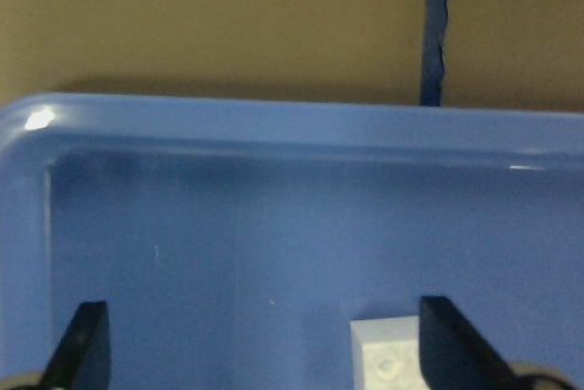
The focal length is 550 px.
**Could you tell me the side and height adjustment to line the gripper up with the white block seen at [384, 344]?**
5.1 cm to the right and 3.5 cm down in the tool frame.

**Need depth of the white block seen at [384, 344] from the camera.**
Looks like 21.1 cm.

